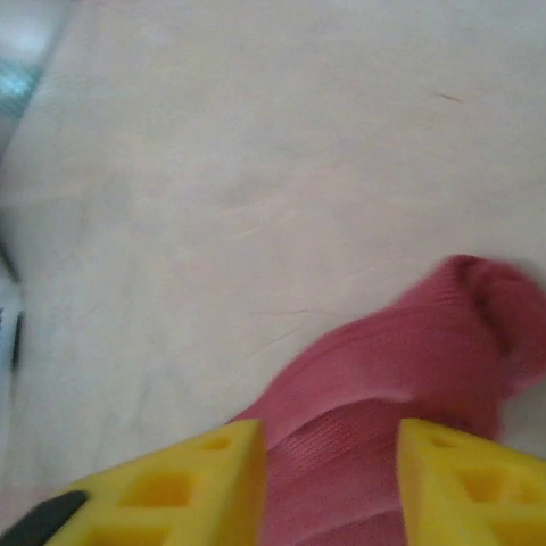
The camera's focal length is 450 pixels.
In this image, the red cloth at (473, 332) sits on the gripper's right.
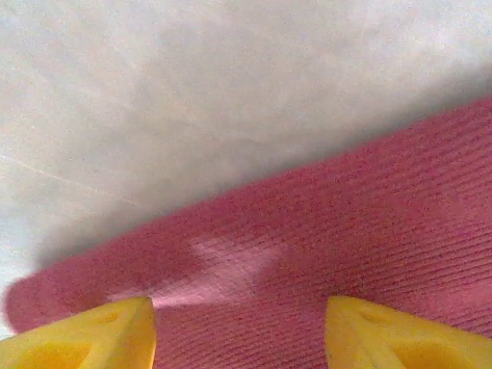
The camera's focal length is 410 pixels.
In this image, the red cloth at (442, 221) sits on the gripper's right.
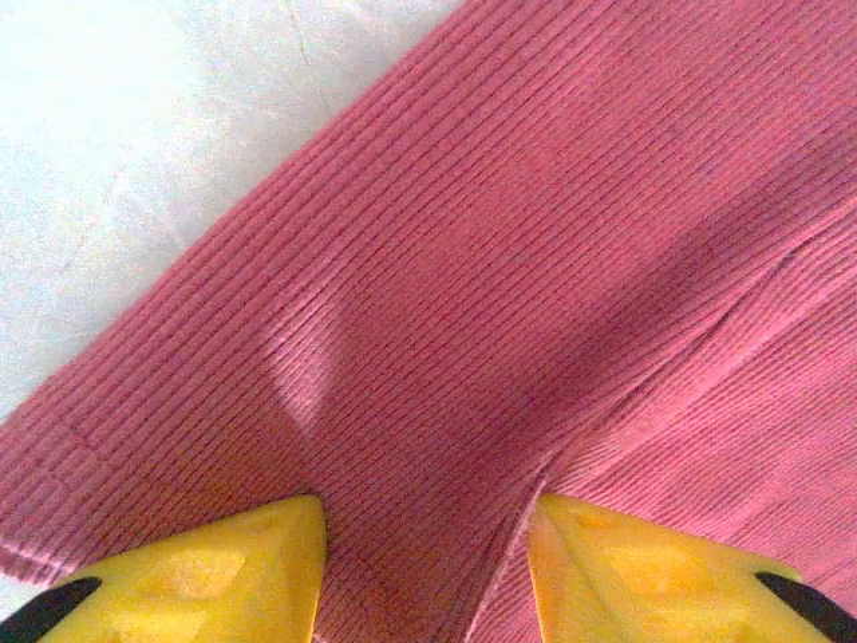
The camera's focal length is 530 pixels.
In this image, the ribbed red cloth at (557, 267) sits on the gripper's right.
